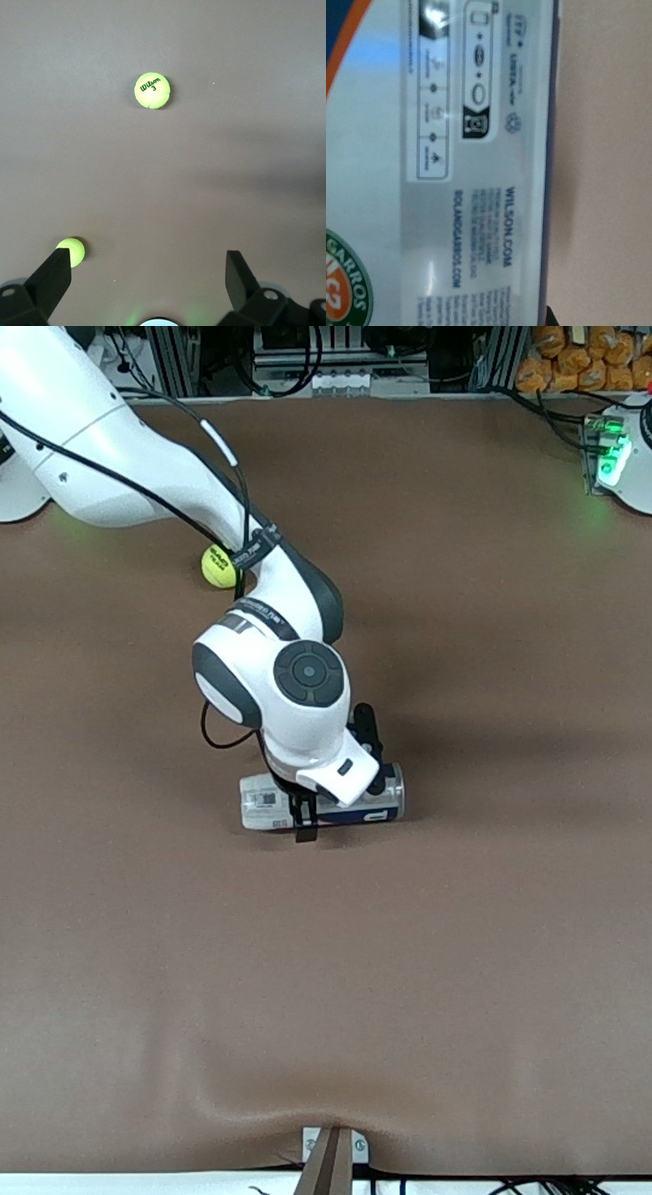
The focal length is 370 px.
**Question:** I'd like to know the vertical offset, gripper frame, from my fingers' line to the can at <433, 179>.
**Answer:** up 7.1 centimetres

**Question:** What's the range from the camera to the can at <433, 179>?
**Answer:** 8.6 centimetres

